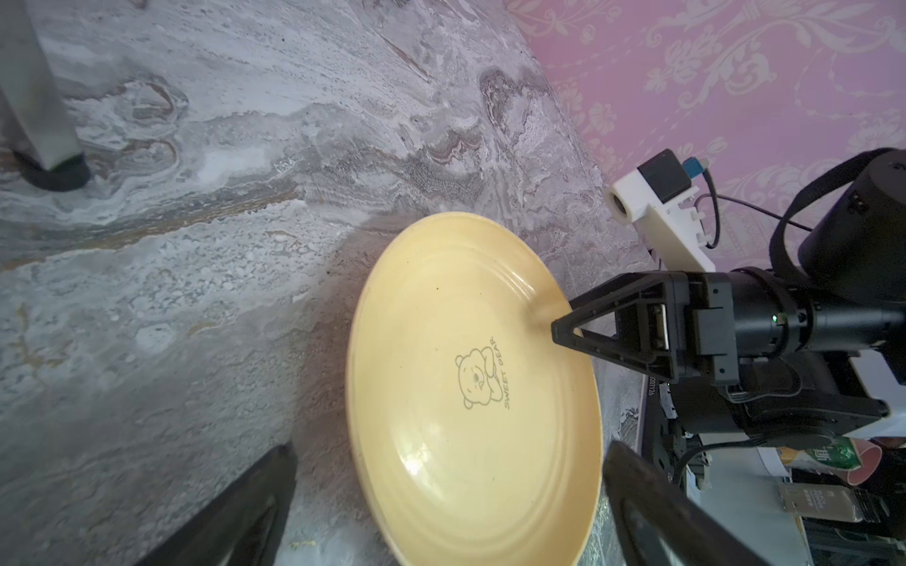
How far left or right should I steer the arm to line up with the yellow plate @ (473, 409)? Measure in millimetres. Digits only. Count right as positive.
Answer:
16
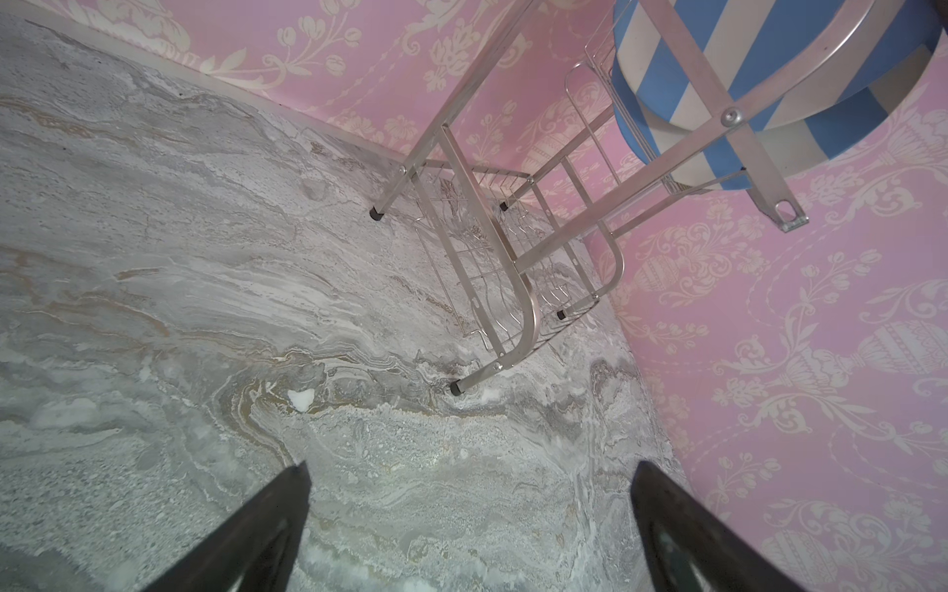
How far left or right should I steer the arm to line up with the dish rack @ (515, 276)? Measure in millimetres. Digits only. Use signs: + is right.
Answer:
44
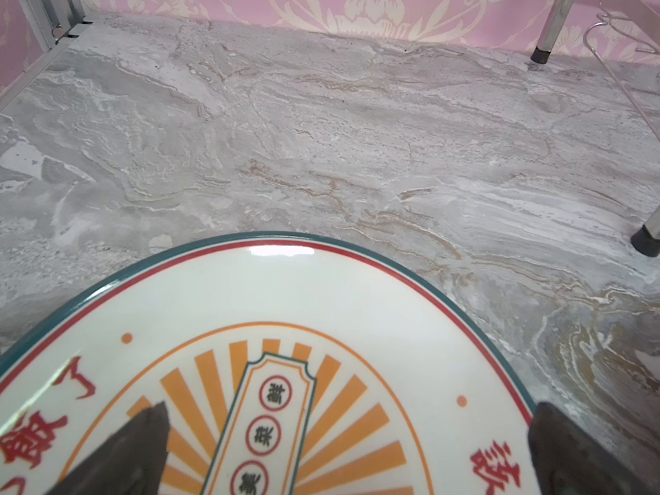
How far left or right should I steer the arm to line up with the scale-patterned plate @ (350, 409)? Measure in millimetres. Digits only. Positive means right.
Answer:
2
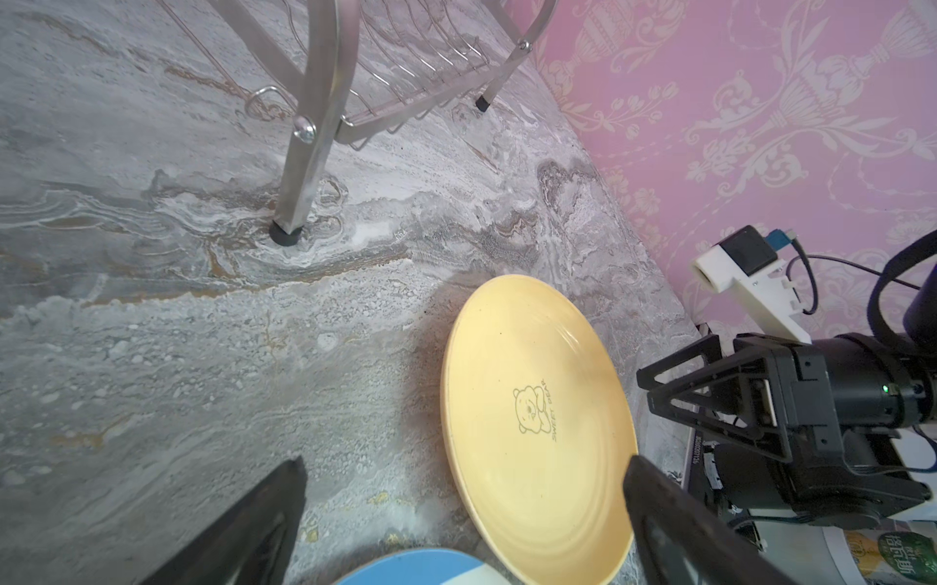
How far left or right should I steer the arm to line up with the yellow plate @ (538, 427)? Measure in millimetres. Digits only. Count right as positive.
Answer:
59
